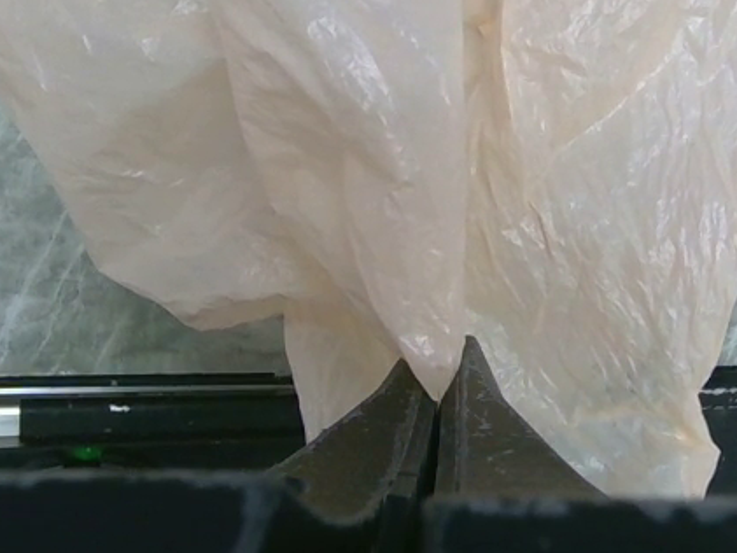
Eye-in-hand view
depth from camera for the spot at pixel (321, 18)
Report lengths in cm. 11.3 cm
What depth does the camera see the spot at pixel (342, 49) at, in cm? 11.3 cm
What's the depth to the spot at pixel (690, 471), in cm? 13.6 cm
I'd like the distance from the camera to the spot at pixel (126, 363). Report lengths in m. 0.267 m
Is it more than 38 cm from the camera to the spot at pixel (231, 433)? No
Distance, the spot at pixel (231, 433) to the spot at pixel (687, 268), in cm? 18.4 cm
